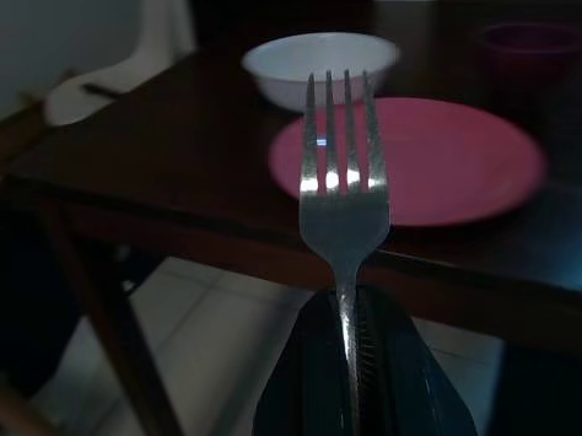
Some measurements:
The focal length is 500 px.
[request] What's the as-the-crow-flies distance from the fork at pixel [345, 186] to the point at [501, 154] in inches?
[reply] 11.9
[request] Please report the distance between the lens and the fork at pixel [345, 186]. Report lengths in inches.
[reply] 4.8
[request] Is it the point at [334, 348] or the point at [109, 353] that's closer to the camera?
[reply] point at [334, 348]
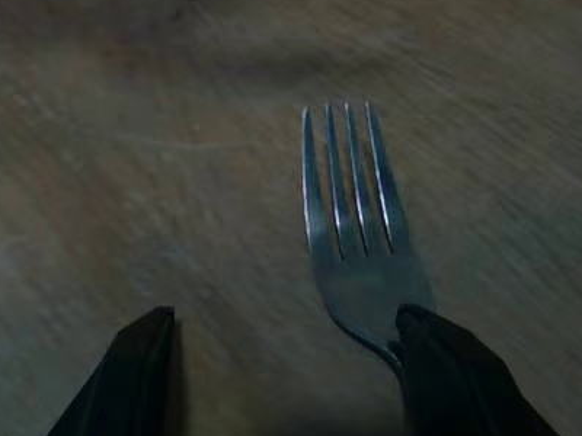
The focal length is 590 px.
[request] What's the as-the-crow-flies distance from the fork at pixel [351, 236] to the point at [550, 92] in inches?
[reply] 3.0
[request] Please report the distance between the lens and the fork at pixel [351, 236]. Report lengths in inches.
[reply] 4.8
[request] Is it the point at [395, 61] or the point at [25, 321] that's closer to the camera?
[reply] point at [25, 321]
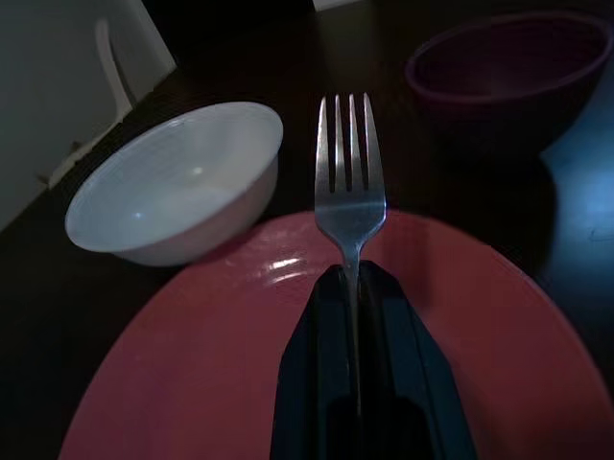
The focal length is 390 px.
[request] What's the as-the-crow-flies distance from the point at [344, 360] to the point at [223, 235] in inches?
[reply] 6.0
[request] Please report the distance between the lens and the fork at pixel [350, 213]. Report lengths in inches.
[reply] 4.7
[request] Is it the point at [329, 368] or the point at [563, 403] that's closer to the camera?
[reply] point at [329, 368]
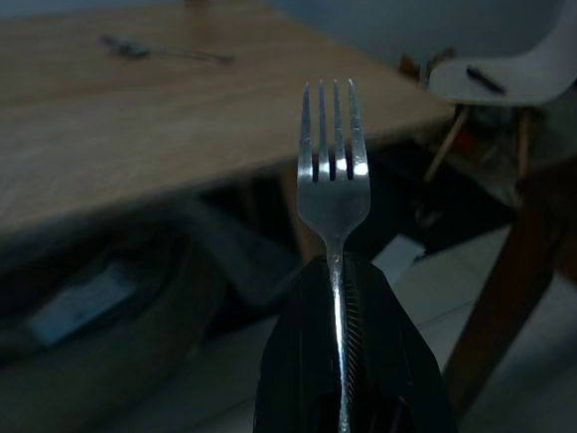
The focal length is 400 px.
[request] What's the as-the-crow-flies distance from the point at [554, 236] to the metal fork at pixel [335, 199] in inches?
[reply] 12.5
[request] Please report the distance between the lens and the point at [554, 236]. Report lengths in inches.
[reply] 13.7
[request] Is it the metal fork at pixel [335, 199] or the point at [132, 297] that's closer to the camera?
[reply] metal fork at pixel [335, 199]
